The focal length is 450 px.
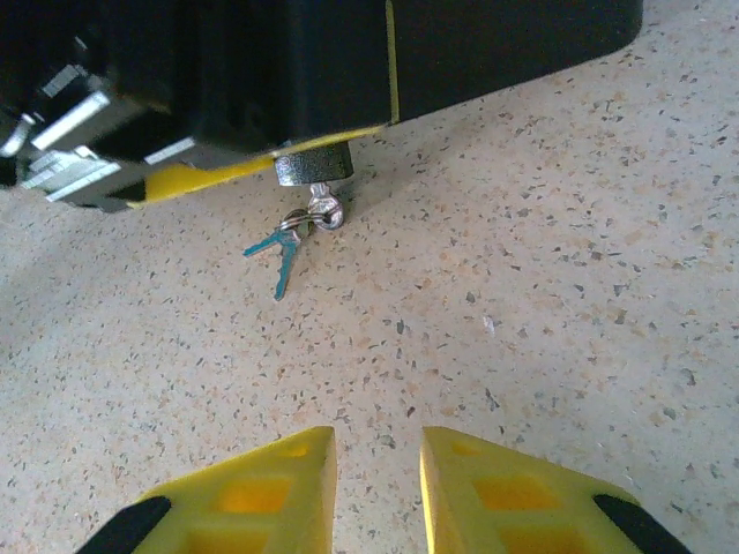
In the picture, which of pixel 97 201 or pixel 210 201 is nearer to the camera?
pixel 97 201

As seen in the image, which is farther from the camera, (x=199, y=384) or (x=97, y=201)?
(x=199, y=384)

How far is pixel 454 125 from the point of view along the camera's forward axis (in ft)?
0.61

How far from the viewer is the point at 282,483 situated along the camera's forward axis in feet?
0.23

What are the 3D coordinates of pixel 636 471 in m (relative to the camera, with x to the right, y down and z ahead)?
(0.066, 0.047, 0.112)

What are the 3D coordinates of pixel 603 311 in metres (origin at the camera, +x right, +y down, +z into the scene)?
(0.068, 0.009, 0.131)

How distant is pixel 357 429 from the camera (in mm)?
152

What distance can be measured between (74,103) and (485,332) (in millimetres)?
120

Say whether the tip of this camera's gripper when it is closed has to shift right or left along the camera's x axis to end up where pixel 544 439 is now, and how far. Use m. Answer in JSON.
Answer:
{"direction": "right", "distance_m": 0.047}

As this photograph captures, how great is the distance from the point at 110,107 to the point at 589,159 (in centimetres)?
14.2

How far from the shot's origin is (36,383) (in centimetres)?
25.6

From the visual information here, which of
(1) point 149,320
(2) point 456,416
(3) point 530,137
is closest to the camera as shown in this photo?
(2) point 456,416

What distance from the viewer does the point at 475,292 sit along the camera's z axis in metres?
0.15

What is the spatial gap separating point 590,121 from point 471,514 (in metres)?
0.15

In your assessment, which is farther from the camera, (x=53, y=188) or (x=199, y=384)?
(x=199, y=384)

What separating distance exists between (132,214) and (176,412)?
149mm

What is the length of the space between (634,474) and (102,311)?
0.26 m

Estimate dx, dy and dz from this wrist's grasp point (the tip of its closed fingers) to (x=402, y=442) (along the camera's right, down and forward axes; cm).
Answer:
(0.8, 1.6, 5.0)

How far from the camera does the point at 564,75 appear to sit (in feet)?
0.56

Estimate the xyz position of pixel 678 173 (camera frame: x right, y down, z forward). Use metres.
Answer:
(0.094, -0.033, 0.137)

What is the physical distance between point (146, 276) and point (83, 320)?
0.167 feet

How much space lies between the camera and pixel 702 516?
10.3 centimetres

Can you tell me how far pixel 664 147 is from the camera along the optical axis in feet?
0.47

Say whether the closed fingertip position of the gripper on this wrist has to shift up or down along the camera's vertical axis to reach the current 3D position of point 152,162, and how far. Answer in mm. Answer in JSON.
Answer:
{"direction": "up", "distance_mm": 58}

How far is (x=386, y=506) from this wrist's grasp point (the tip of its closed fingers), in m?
0.06

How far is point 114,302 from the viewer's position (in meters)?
0.25

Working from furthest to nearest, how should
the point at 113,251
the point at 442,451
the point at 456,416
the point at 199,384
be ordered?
the point at 113,251, the point at 199,384, the point at 456,416, the point at 442,451
